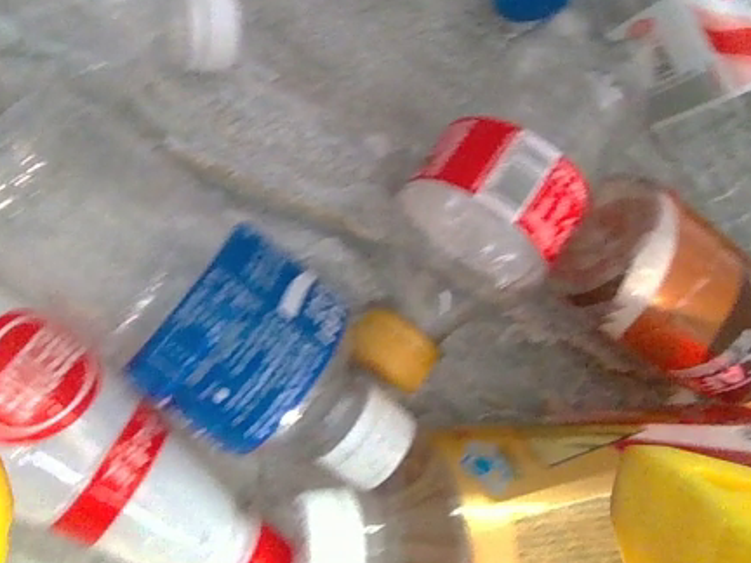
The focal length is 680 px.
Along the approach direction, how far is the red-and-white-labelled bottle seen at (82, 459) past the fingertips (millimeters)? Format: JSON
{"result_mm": 80}
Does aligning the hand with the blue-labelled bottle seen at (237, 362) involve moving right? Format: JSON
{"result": false}
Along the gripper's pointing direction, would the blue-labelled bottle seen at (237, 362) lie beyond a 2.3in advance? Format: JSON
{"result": true}
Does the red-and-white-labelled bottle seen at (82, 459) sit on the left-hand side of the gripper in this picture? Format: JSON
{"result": true}
